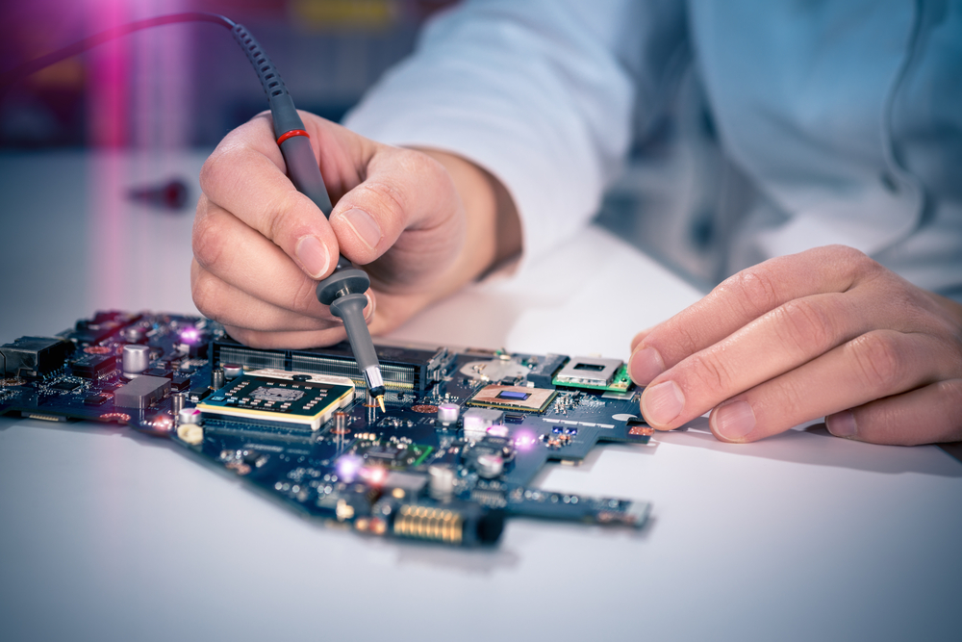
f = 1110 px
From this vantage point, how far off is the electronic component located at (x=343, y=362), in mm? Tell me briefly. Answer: It's roughly 326 mm from the lens.
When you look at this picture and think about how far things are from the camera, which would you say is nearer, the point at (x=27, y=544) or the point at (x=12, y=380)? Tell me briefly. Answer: Looks like the point at (x=27, y=544).
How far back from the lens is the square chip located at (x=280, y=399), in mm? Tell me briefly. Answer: Roughly 306 mm.
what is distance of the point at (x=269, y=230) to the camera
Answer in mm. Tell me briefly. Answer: Its depth is about 315 mm.
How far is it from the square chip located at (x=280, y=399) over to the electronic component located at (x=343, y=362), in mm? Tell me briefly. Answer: Around 27 mm, point to point.
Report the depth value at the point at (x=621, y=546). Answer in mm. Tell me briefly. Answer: It's 255 mm away.
